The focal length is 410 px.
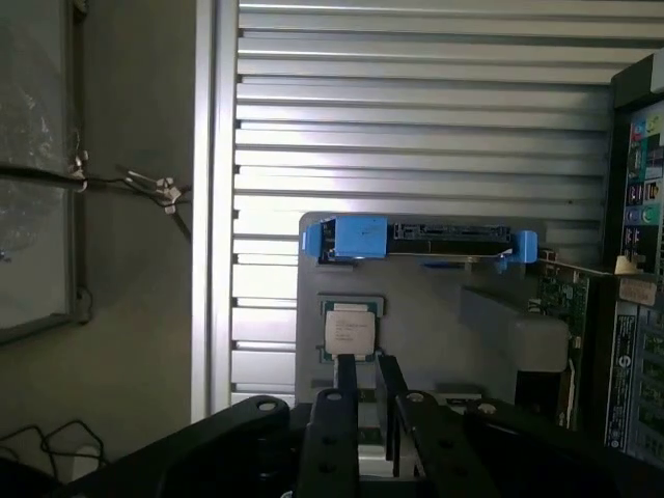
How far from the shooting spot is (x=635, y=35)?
353mm

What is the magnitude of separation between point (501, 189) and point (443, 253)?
189 millimetres

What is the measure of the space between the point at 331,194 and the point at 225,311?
14.3 centimetres

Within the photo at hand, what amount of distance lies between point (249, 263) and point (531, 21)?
0.329m

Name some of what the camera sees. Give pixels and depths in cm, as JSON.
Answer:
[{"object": "cpu", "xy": [351, 331], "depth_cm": 34.9}]

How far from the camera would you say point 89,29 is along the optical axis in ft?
3.780

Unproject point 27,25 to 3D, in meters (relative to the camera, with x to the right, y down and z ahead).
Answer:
(-0.758, -0.571, 1.011)

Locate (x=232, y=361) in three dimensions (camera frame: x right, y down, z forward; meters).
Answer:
(-0.090, 0.099, 0.374)

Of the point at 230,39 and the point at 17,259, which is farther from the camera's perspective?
the point at 17,259

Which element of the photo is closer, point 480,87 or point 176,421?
point 480,87

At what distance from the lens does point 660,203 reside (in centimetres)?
30.4

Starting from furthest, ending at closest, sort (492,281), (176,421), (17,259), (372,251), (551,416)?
(176,421) → (17,259) → (492,281) → (551,416) → (372,251)

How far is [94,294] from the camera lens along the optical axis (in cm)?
120.9

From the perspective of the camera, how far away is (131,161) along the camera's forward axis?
45.74 inches

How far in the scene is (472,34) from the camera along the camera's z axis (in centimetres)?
35.7

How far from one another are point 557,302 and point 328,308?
0.181m

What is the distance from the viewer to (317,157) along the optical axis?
0.365 meters

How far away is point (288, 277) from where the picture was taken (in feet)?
1.211
